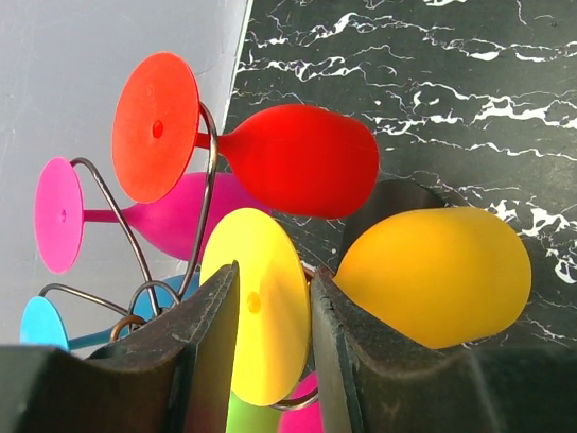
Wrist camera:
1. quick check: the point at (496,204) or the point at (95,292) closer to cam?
The point at (496,204).
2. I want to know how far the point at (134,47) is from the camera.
56.1 cm.
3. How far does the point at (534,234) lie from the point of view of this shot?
39.7 cm.
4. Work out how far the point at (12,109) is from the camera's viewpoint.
48.0 cm.
